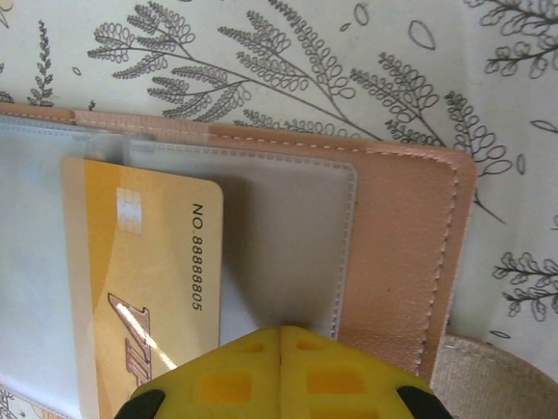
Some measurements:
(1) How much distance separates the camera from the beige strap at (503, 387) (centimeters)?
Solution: ~8 centimeters.
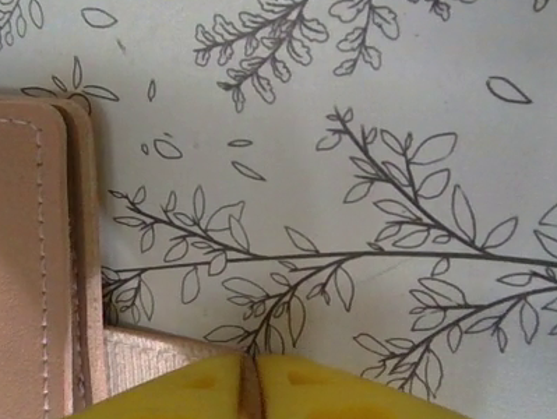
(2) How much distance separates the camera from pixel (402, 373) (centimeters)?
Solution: ~9 centimeters.
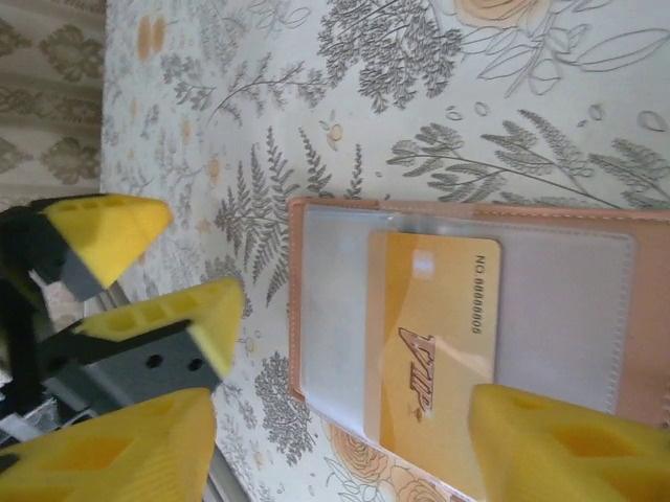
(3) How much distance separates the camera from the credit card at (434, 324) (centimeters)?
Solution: ~15 centimeters.
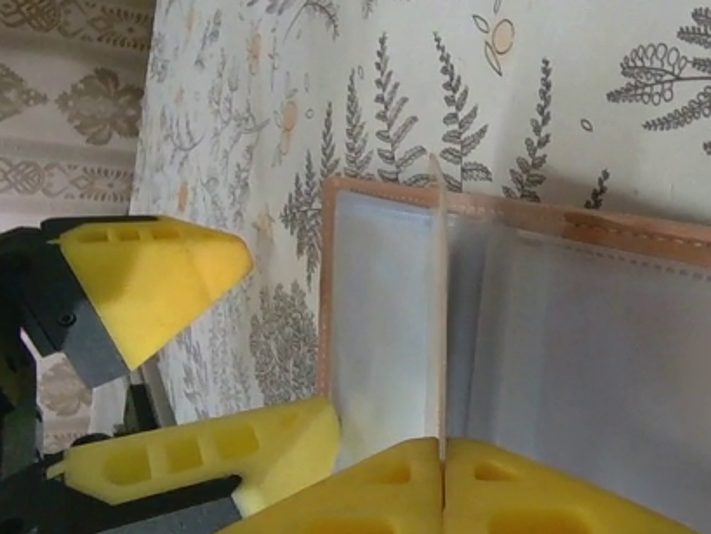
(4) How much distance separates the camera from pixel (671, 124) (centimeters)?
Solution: ~10 centimeters.
